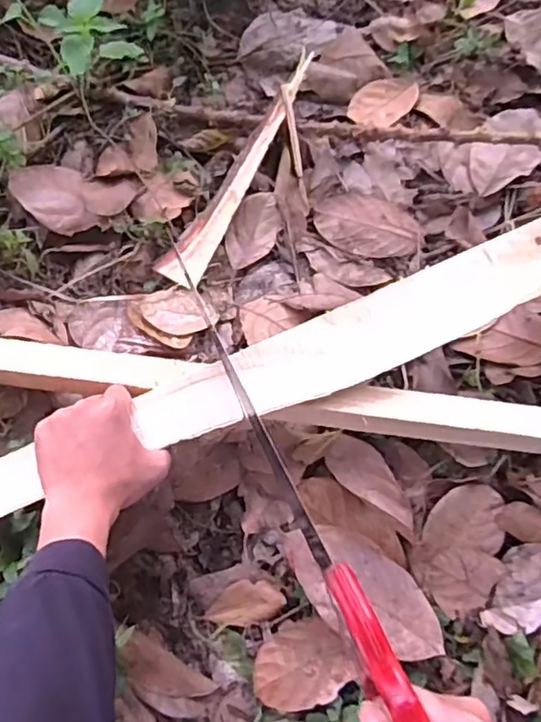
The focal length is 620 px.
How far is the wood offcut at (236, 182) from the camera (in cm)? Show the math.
Opposite edges: (316, 54), (159, 274)
Real size: about 30.2 cm
Size in the image = sqrt((316 - 159)^2 + (274 - 54)^2) = 270 px
Distance from the camera = focal length * real size / size in the image = 620 * 30.2 / 270 = 69.3 cm
